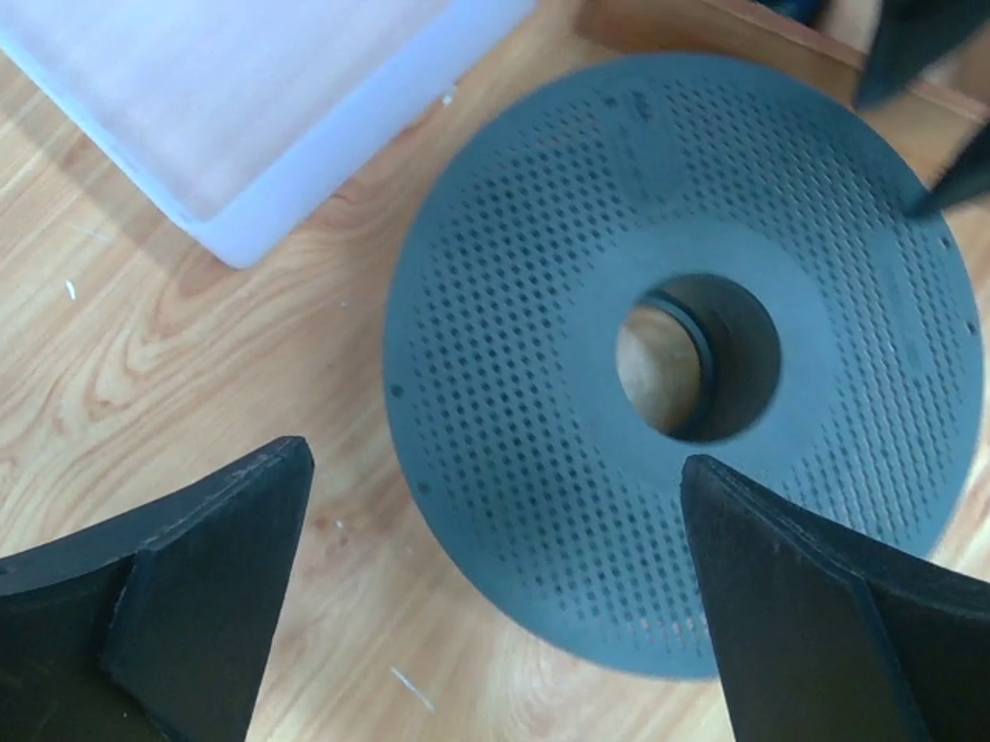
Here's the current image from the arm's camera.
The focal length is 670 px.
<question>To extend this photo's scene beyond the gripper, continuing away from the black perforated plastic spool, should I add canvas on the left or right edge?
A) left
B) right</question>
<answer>A</answer>
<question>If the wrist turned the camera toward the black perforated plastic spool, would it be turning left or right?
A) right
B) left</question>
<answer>A</answer>
